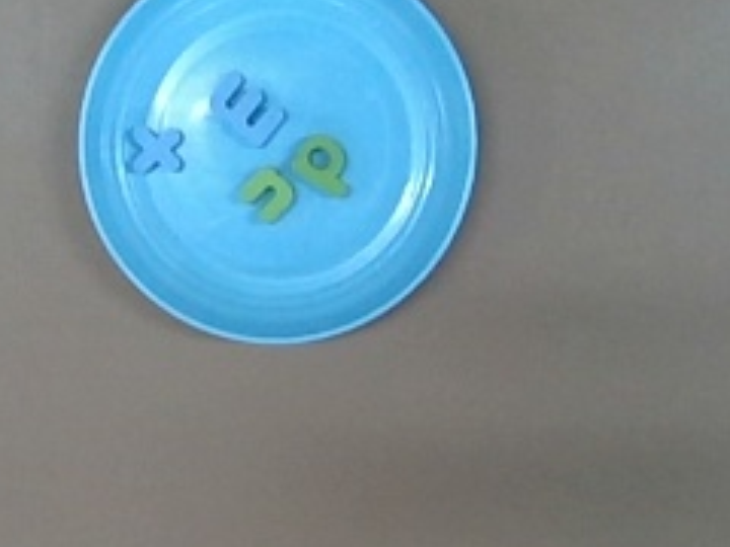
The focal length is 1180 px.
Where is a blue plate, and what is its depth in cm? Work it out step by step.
Pixel: (278, 123)
Edges: (80, 142), (476, 142)
Size in pixels = 476 − 80 = 396 px
Physical size ≈ 19.9 cm
Distance from the camera = focal length × physical size / size in pixels = 1180 × 19.9 / 396 = 59.3 cm
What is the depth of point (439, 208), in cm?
59.8
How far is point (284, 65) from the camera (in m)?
0.601
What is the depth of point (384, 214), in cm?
60.9
